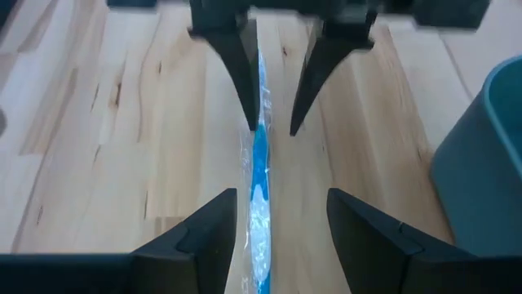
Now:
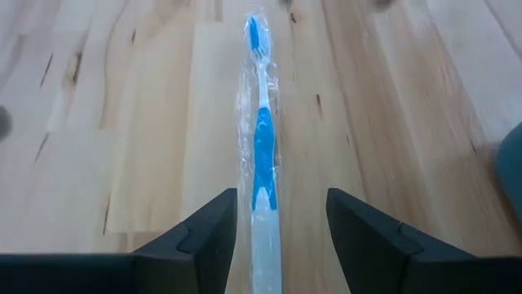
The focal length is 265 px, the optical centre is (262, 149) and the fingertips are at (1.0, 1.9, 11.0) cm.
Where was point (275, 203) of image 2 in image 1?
[267, 196]
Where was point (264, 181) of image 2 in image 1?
[259, 180]
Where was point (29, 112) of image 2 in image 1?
[85, 129]
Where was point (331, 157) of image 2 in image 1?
[310, 162]
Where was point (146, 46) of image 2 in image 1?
[170, 75]
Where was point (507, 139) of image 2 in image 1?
[438, 147]
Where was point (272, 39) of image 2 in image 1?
[266, 70]
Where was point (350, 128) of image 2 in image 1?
[325, 140]
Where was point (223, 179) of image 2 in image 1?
[229, 177]
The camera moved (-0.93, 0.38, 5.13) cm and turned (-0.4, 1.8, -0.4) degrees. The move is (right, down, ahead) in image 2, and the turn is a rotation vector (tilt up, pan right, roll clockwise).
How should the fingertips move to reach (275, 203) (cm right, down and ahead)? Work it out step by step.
Match in image 1: (267, 196)
Lens distortion: small
Corrected for the turn = (267, 196) rotated by (0.4, -1.8, 0.4) degrees = (258, 194)
Shift in x = 258 - 275 = -17 px
Pixels from centre = 258 - 262 = -4 px
Depth = (focal length × move right - pixels from centre × move ahead) / shift = (265 × (-0.93) - (-4) × 5.13) / (-17) = (-246.45 - (-20.52)) / (-17) = -225.93 / (-17) = 13.3 cm
Right of the camera = (x - centre x) × depth / focal length = (275 - 262) × 13.3 / 265 = 0.7 cm
Down from the camera = (y - centre y) × depth / focal length = (203 - 149) × 13.3 / 265 = 2.7 cm
From the fingertips = (right, down, depth) - fingertips = (0.7, 2.7, 13.3) - (1.0, 1.9, 11.0) = (-0.3, 0.8, 2.3) cm
Would the fingertips close on that exact spot? no
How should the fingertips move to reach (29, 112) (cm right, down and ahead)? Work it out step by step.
Match in image 1: (85, 129)
Lens distortion: small
Corrected for the turn = (85, 129) rotated by (0.4, -1.8, 0.4) degrees = (73, 125)
Shift in x = 73 - 29 = 44 px
Pixels from centre = 73 - 262 = -189 px
Depth = (focal length × move right - pixels from centre × move ahead) / shift = (265 × (-0.93) - (-189) × 5.13) / 44 = (-246.45 - (-969.57)) / 44 = 723.12 / 44 = 16.4 cm
Right of the camera ≈ -14.6 cm
Down from the camera ≈ -2.4 cm
From the fingertips = (right, down, depth) - fingertips = (-14.6, -2.4, 16.4) - (1.0, 1.9, 11.0) = (-15.6, -4.3, 5.4) cm
Would the fingertips close on that exact spot? no
